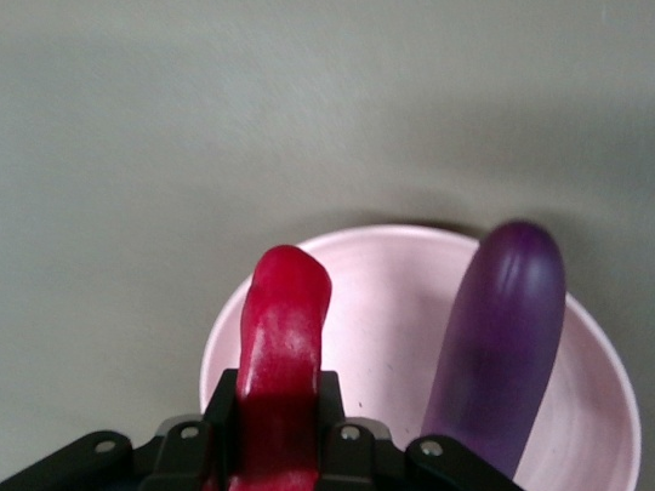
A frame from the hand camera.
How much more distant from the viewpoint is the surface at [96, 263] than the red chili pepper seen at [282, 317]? 13.4 cm
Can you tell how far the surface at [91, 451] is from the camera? 10.6 cm
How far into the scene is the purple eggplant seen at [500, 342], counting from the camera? 16.8 cm
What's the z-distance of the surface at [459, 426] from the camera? 18.4 cm
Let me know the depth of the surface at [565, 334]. 20.1 cm
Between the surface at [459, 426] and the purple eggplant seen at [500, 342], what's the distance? 4.0 cm
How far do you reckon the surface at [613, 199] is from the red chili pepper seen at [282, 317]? 15.5 cm
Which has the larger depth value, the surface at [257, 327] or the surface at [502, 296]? The surface at [502, 296]
